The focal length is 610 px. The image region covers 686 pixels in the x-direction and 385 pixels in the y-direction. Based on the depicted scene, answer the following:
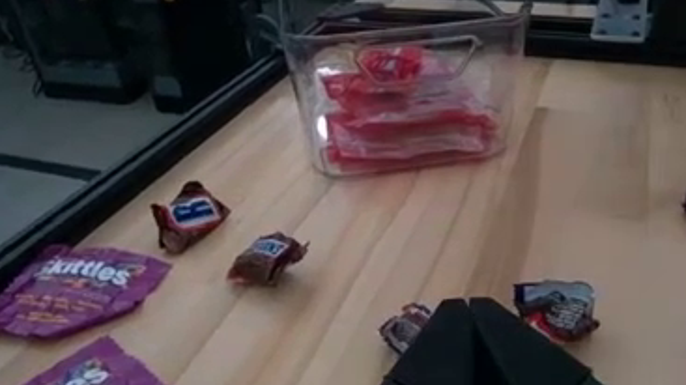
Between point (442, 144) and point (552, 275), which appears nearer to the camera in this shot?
point (552, 275)

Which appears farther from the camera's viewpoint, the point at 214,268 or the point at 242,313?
the point at 214,268

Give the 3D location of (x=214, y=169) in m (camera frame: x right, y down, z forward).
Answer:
(-0.095, -0.017, 0.467)

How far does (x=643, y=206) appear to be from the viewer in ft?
1.21

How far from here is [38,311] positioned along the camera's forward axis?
0.34 metres

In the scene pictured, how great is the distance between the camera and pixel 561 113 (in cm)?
48.9

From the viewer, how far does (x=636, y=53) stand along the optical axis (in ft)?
1.82

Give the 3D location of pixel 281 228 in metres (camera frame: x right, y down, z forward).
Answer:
(-0.038, 0.024, 0.391)

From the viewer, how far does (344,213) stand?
0.40 m

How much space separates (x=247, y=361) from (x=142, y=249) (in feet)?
0.42

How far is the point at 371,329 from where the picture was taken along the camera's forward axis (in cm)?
30.7

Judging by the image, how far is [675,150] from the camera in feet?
1.38

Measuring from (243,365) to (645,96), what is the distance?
406 mm

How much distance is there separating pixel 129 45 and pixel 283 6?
2286mm

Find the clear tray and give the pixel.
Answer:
[400,57]

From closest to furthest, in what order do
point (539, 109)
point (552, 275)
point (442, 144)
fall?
point (552, 275)
point (442, 144)
point (539, 109)

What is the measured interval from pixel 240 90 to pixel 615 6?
0.40 m

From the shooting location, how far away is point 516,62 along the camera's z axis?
41.9 centimetres
